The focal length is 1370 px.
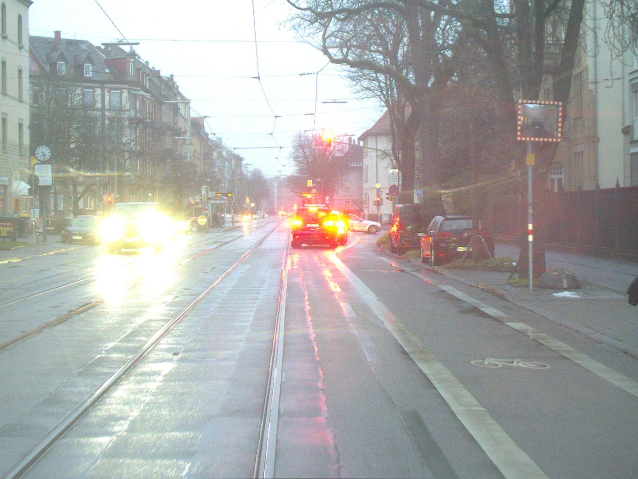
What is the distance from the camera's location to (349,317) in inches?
754

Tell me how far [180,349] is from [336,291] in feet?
33.8

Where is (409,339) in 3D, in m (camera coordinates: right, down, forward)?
(1.05, 1.15, 15.92)

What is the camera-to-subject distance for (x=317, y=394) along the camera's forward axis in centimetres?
1131

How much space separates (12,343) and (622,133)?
55.7m

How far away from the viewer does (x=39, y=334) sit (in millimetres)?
17002

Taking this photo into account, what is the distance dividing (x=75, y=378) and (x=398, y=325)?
6.47 metres

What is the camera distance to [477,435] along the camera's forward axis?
30.8 feet

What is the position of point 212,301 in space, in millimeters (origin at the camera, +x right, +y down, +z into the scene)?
(-1751, 1013, 22487)

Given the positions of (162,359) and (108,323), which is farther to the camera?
(108,323)

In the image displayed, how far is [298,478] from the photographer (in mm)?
7844

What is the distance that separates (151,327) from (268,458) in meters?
9.31

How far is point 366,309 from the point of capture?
68.6 ft

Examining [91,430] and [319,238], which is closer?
[91,430]

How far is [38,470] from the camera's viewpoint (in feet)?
27.0

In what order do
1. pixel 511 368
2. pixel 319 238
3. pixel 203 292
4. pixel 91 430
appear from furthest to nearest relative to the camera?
pixel 319 238
pixel 203 292
pixel 511 368
pixel 91 430

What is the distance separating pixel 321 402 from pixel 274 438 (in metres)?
1.53

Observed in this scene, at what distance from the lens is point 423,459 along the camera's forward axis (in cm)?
860

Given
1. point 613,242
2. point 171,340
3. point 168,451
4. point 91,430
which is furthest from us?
point 613,242

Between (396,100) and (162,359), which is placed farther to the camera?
(396,100)

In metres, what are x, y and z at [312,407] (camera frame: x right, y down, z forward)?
(-0.05, 1.31, 10.69)

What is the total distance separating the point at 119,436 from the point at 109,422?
26.9 inches

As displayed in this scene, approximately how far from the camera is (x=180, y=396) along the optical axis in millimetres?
11054
